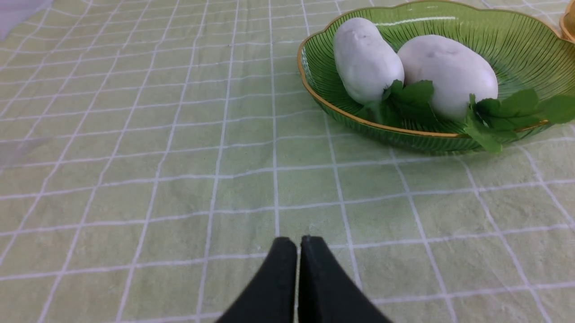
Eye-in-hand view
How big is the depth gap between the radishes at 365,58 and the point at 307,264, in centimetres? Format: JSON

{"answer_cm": 24}

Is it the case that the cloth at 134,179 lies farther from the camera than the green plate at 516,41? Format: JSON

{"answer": false}

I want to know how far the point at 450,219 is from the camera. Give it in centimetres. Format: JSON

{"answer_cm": 27}

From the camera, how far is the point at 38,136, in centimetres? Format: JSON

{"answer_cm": 39}

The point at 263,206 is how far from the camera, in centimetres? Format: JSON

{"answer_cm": 29}

